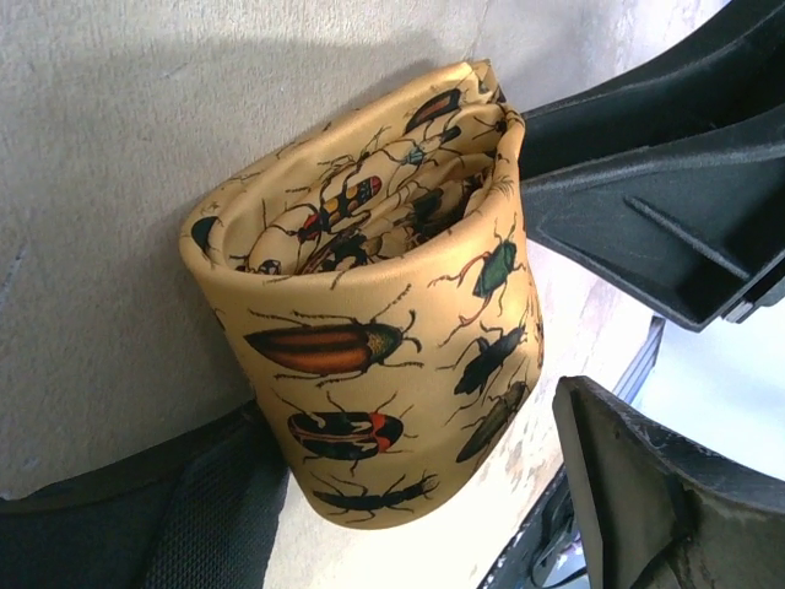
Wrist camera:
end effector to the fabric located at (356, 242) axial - 1.8 centimetres
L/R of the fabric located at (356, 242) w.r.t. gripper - Left
